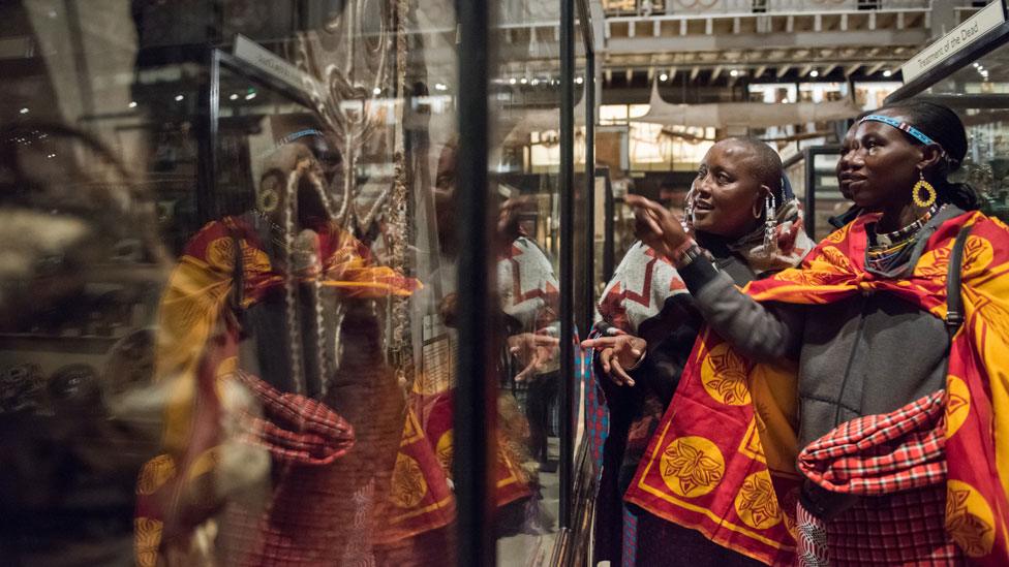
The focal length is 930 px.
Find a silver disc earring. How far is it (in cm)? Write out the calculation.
Location: (770, 226)
Edges: (769, 195), (770, 256)
Size in pixels = √((770 − 769)² + (256 − 195)²) = 61 px
Physical size ≈ 14.2 cm
Distance = focal length × physical size / size in pixels = 930 × 14.2 / 61 = 216.5 cm
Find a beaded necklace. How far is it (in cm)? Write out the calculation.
Location: (896, 243)
Edges: (868, 266), (943, 206)
Size in pixels = √((943 − 868)² + (266 − 206)²) = 96 px
Physical size ≈ 19.9 cm
Distance = focal length × physical size / size in pixels = 930 × 19.9 / 96 = 192.8 cm
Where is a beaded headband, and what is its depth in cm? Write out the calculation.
Location: (899, 127)
Edges: (867, 116), (938, 144)
Size in pixels = √((938 − 867)² + (144 − 116)²) = 76 px
Physical size ≈ 15.8 cm
Distance = focal length × physical size / size in pixels = 930 × 15.8 / 76 = 193.3 cm
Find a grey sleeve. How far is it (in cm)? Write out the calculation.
Location: (743, 315)
Edges: (680, 270), (797, 352)
Size in pixels = √((797 − 680)² + (352 − 270)²) = 143 px
Physical size ≈ 30.1 cm
Distance = focal length × physical size / size in pixels = 930 × 30.1 / 143 = 195.8 cm
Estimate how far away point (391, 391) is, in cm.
122.2
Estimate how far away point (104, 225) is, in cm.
102.1
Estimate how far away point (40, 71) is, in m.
0.987
